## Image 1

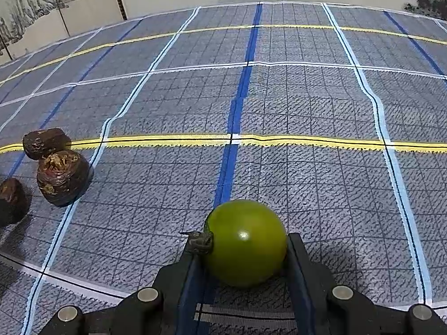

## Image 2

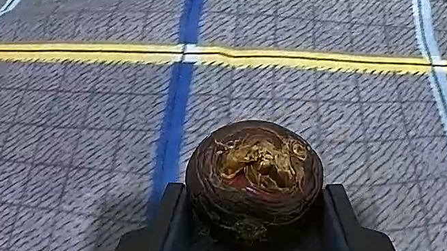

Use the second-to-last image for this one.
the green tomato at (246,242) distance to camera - 3.9 in
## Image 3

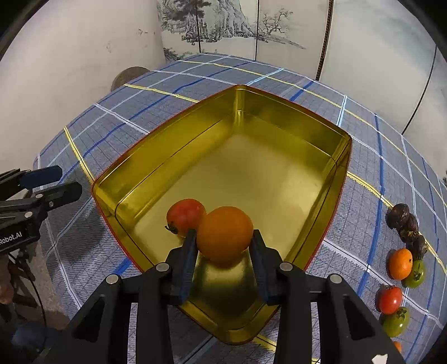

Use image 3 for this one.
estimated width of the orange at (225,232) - 1.4 in
